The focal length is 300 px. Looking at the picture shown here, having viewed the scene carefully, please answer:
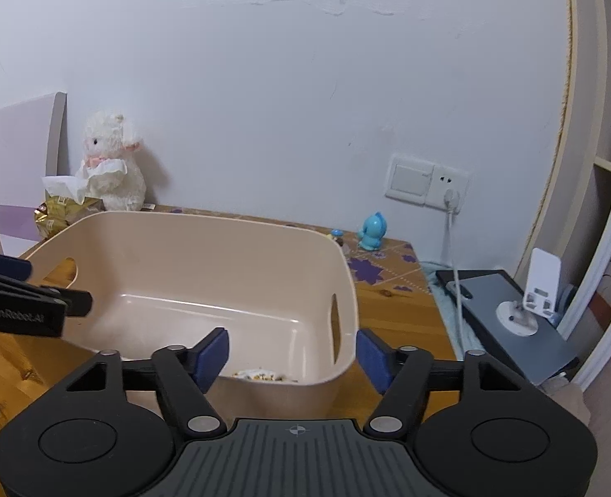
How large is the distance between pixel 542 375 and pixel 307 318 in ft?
1.358

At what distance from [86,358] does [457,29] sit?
726 mm

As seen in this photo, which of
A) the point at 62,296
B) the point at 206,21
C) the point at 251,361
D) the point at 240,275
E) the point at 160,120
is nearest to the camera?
the point at 62,296

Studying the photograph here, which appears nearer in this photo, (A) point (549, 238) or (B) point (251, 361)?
(B) point (251, 361)

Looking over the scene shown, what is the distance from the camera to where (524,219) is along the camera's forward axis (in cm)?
60.7

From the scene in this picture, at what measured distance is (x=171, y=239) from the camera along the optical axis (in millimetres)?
336

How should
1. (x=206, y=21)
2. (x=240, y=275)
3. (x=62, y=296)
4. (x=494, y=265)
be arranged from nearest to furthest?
(x=62, y=296), (x=240, y=275), (x=206, y=21), (x=494, y=265)

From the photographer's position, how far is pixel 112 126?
49.2cm

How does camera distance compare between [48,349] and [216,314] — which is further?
[216,314]

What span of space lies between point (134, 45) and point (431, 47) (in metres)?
0.615

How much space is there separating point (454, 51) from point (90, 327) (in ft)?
2.471

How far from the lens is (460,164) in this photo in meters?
0.572

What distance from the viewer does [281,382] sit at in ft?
0.495

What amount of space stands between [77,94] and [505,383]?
0.882 meters

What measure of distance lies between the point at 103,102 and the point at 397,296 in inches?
29.38

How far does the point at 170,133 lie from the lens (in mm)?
586

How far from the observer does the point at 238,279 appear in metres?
0.355

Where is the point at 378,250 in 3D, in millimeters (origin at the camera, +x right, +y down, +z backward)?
(142, 3, -591)

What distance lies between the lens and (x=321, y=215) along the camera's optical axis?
2.134ft

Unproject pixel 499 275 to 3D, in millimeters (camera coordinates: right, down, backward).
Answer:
(454, 59, -621)

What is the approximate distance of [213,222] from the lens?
0.329m

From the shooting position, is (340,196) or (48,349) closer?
(48,349)

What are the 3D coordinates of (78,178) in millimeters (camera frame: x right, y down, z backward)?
(-417, -134, -449)
